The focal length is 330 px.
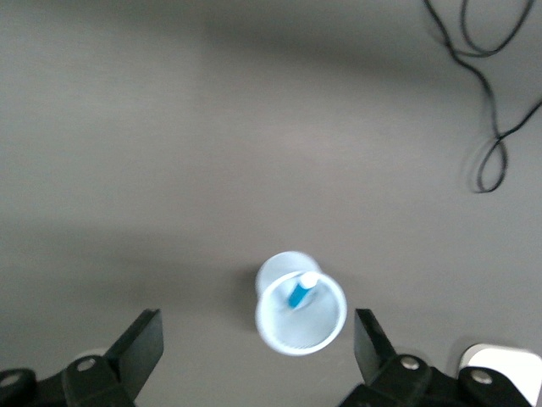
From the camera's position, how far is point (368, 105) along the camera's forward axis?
0.417 meters

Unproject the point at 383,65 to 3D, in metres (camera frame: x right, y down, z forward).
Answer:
(0.139, -0.176, 0.413)

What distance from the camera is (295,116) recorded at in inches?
16.07

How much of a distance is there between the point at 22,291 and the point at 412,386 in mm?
462

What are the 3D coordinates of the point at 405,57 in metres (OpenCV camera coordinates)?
(0.168, -0.188, 0.415)

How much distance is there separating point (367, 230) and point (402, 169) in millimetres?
92

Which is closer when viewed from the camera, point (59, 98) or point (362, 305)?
point (59, 98)

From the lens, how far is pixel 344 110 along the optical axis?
1.358 ft

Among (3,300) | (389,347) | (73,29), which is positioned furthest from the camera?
(3,300)

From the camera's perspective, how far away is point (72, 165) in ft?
1.266

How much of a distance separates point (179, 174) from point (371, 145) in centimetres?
24.5

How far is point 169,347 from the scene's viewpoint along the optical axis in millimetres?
423

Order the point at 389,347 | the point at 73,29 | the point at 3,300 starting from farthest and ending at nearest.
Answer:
the point at 3,300, the point at 73,29, the point at 389,347

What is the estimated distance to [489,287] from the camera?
464 millimetres

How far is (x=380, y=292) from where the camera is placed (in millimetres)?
446

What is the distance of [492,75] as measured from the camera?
0.430 metres

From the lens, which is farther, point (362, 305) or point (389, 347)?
point (362, 305)

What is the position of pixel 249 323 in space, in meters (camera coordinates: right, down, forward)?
(-0.031, 0.156, 0.431)

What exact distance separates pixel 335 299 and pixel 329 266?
8.1 centimetres

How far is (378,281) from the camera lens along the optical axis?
1.457 feet

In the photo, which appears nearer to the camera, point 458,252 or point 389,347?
point 389,347

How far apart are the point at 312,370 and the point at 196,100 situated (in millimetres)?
386

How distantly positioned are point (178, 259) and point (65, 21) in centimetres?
30.4
